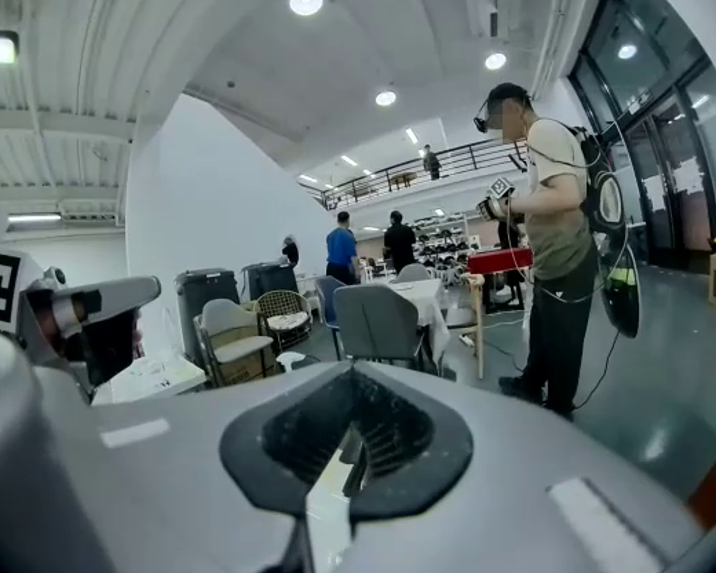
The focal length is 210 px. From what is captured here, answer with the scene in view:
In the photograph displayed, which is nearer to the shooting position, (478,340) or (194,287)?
(478,340)

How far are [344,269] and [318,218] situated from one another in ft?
6.11

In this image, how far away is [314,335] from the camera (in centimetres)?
277.8

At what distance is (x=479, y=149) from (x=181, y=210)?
649.6 centimetres

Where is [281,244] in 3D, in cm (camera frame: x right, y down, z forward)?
(-126.3, -67.8, 324.7)

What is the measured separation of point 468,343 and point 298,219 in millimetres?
3364

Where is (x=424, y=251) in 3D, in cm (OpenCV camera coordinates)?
(188.3, -96.5, 562.5)

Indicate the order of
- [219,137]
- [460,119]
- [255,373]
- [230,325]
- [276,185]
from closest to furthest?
1. [230,325]
2. [255,373]
3. [219,137]
4. [276,185]
5. [460,119]

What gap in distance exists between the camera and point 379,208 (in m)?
5.99

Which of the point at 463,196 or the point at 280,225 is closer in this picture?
the point at 280,225

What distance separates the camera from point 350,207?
6.24 meters

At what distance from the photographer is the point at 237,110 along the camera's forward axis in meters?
4.03

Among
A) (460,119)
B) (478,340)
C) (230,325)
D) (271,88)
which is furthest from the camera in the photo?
(460,119)

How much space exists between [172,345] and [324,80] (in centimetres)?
622.3

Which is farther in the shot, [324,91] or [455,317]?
[324,91]

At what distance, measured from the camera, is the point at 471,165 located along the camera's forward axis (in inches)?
186.71

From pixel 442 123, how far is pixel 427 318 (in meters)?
6.39

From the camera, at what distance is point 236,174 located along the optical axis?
245.7 cm

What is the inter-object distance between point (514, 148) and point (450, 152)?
1742 mm

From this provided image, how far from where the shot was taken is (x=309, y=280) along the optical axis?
3.65 meters

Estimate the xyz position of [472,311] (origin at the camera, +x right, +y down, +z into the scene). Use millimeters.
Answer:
(844, 202, 1431)

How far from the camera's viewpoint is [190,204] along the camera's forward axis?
187.1 cm

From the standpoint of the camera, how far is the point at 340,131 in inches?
224.78
